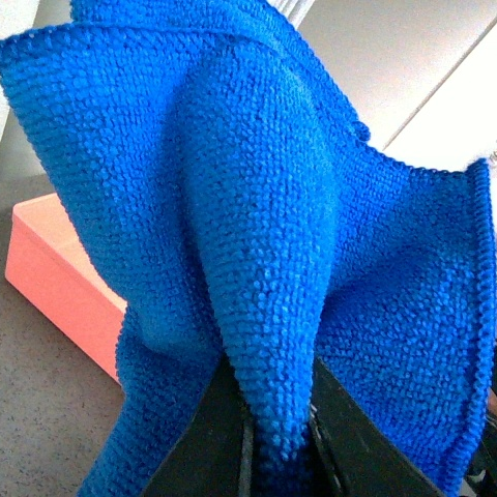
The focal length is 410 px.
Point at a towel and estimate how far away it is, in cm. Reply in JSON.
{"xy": [253, 228], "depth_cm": 7.6}
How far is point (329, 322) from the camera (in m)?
0.105
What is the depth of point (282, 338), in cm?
7.1
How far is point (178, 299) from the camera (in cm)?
9.0
